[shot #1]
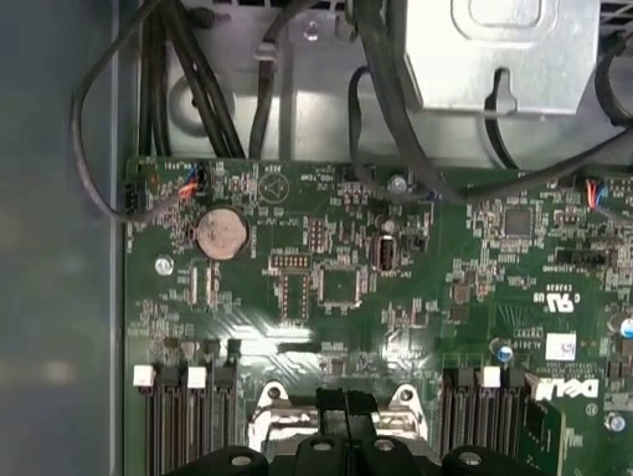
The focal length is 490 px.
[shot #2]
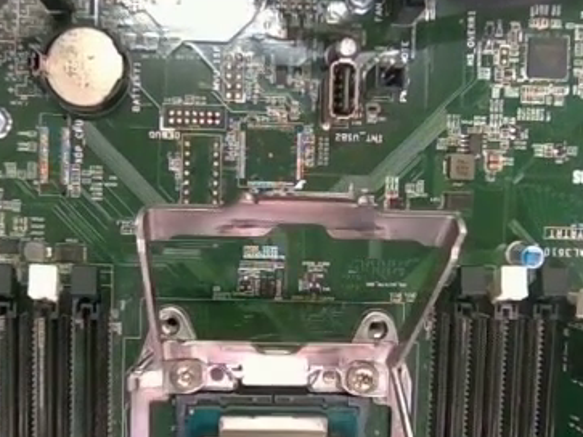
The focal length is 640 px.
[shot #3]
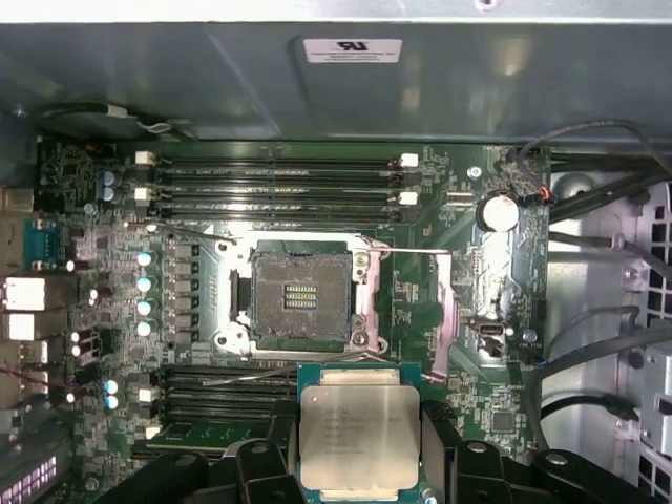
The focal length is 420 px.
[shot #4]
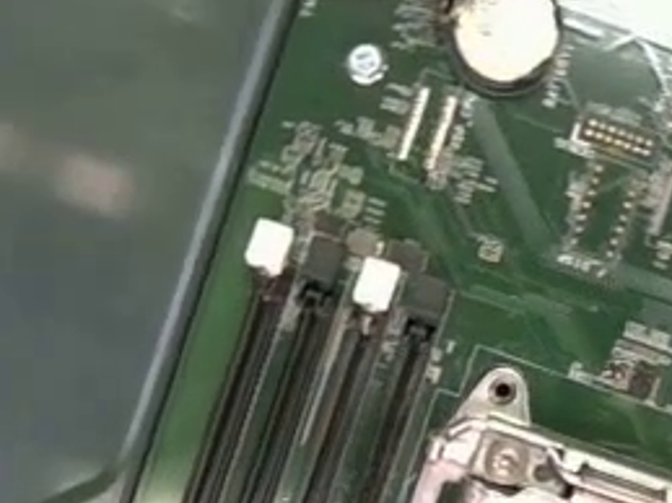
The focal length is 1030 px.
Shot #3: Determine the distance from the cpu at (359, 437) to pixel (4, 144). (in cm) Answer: 21.0 centimetres.
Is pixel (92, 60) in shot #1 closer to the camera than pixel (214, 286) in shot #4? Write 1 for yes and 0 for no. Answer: 1
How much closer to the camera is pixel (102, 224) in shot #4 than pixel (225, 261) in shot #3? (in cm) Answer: 8.9 centimetres.
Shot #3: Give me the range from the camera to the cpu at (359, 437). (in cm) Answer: 14.4 centimetres.
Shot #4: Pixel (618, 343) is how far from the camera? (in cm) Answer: 20.2 centimetres.
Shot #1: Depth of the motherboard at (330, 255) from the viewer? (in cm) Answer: 20.6 centimetres.
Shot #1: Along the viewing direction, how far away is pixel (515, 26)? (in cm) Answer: 11.8 centimetres.
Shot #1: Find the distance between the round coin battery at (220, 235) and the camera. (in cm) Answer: 19.7 centimetres.
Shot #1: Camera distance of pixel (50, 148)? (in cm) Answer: 14.3 centimetres.
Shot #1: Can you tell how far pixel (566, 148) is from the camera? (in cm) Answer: 21.9 centimetres.
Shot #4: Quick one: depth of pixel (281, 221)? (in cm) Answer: 21.2 centimetres.
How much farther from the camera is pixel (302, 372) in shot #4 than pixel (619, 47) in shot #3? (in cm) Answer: 9.2 centimetres.
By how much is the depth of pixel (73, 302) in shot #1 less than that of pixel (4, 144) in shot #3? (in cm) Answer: 3.2 centimetres.
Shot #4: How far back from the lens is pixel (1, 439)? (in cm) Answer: 15.0 centimetres.
